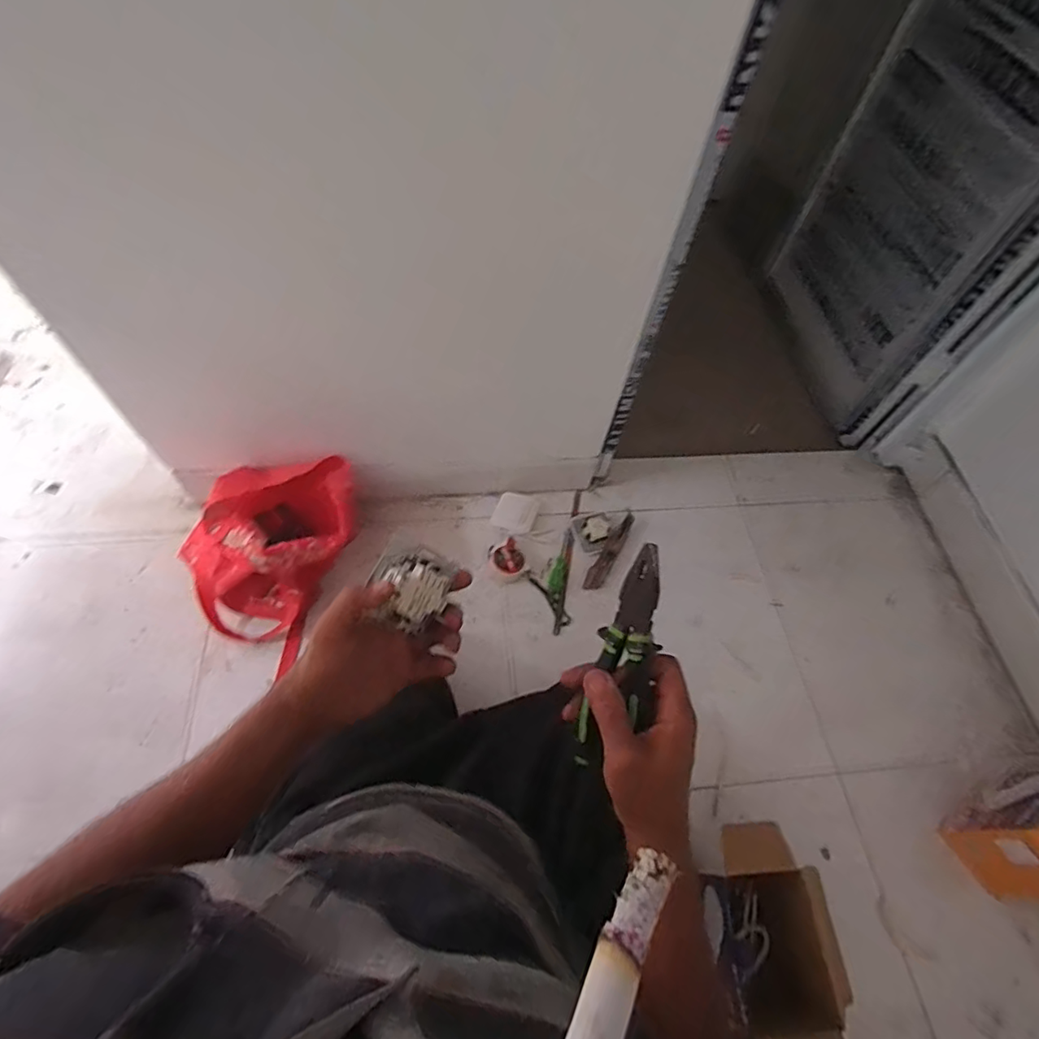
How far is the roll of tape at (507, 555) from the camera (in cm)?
97.5
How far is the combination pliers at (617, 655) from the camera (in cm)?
40.1
